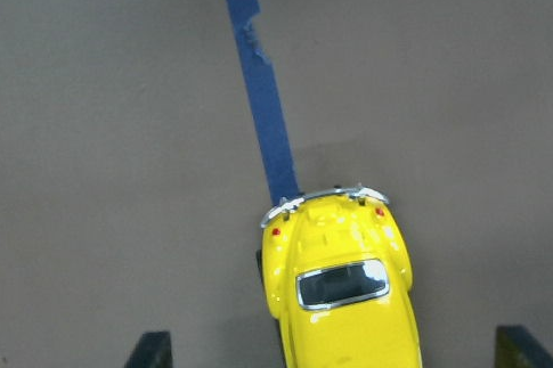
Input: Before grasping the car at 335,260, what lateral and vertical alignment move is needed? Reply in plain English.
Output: Relative to where the gripper currently aims, the car at 335,260 lies 0.2 centimeters to the right and 2.4 centimeters up.
